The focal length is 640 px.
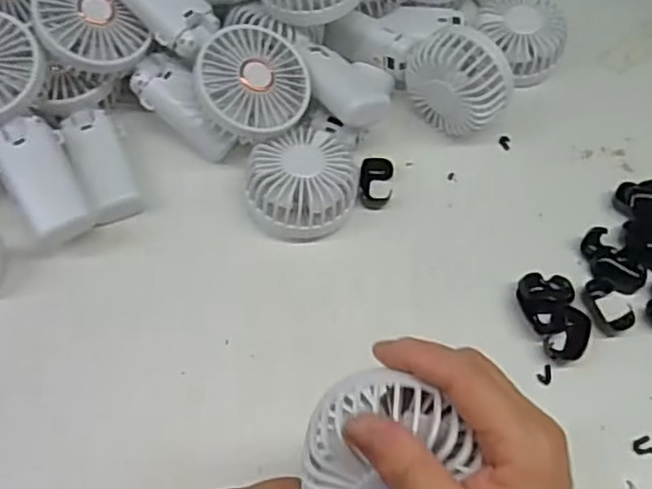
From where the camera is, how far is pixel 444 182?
544 mm

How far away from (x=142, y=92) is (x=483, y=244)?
0.978 feet

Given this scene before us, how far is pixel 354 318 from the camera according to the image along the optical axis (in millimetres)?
479

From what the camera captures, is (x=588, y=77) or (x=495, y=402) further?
(x=588, y=77)

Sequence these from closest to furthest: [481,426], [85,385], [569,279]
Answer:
[481,426]
[85,385]
[569,279]

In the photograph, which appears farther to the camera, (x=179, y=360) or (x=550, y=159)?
(x=550, y=159)

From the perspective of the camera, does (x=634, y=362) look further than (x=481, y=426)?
Yes

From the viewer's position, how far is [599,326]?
0.476 meters

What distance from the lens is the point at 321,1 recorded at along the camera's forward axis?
51.3cm

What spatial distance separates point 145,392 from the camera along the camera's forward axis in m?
0.434

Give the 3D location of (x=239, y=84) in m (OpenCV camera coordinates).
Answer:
(-0.065, -0.120, 0.478)

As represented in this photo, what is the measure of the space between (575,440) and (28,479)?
0.364m

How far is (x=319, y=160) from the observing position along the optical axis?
1.600ft

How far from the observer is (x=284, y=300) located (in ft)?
1.581

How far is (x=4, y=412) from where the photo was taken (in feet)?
1.384

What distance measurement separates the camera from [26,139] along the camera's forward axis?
46.4 cm

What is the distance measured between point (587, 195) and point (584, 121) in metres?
0.090

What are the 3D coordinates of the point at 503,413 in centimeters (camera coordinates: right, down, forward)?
(7.1, 6.8, 25.5)

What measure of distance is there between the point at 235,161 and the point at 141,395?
0.205 metres

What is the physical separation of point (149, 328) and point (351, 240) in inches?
6.62

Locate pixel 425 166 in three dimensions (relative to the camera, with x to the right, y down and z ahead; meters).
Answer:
(0.086, -0.067, 0.550)

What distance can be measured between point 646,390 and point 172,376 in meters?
0.340

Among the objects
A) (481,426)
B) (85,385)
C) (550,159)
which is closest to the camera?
(481,426)
